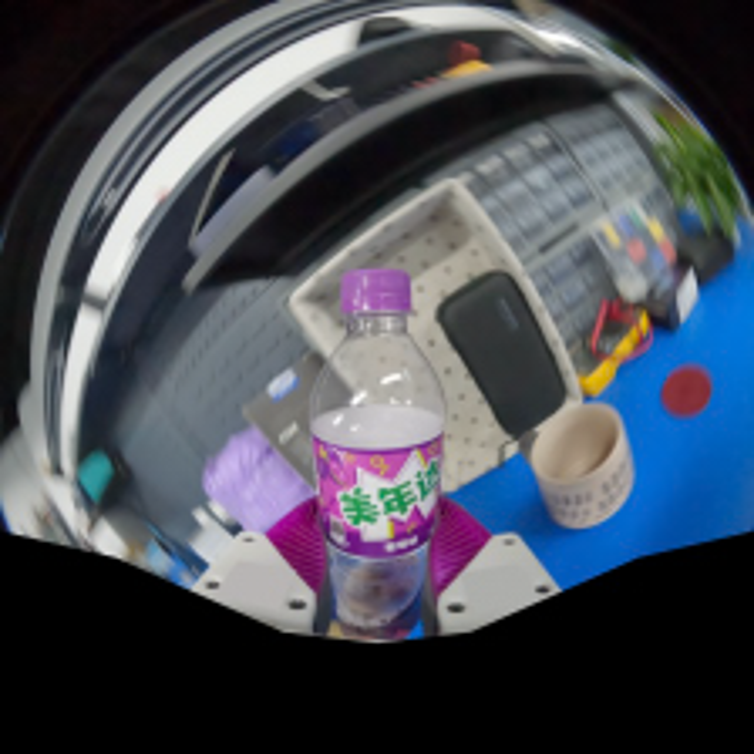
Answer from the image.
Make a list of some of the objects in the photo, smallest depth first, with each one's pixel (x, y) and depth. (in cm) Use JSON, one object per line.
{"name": "beige cup", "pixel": [580, 459], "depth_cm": 25.2}
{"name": "purple cloth", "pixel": [247, 476], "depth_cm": 43.8}

